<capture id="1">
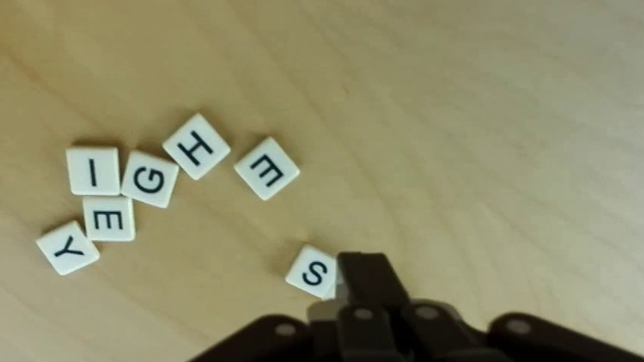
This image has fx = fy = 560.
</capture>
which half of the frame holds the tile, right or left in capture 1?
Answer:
Left
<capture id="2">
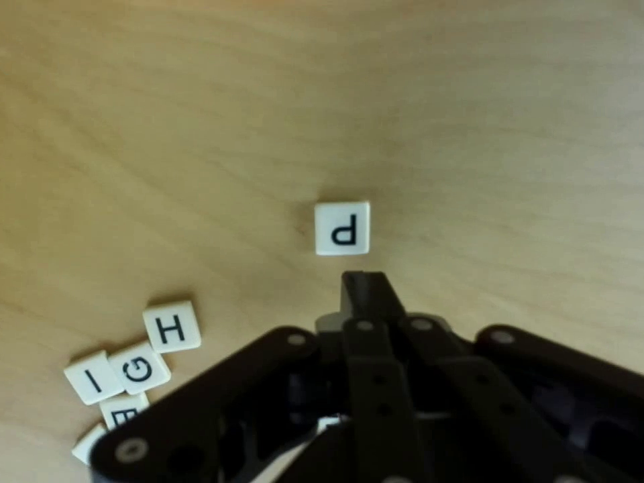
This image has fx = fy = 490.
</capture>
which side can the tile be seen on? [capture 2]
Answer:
Left
